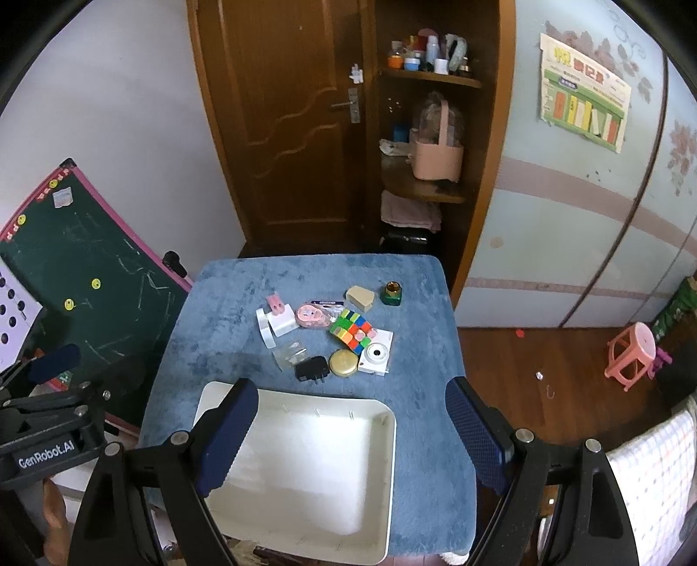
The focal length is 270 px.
(1) Depth estimate for the point at [513, 324], please. Answer in mm. Just the number.
Solution: 1243
(2) What is the depth value of the point at [242, 172] (mm)? Just the number.
Solution: 1324
(3) Which has the lower depth value, the point at [161, 310] or the point at [136, 328]?
Solution: point at [136, 328]
(4) Between the point at [495, 329] and the point at [438, 358], which is nearer the lens?
Solution: point at [438, 358]
(5) If I'm looking through this camera, how far away is the point at [395, 151] (mm)? Just the number.
Solution: 1018
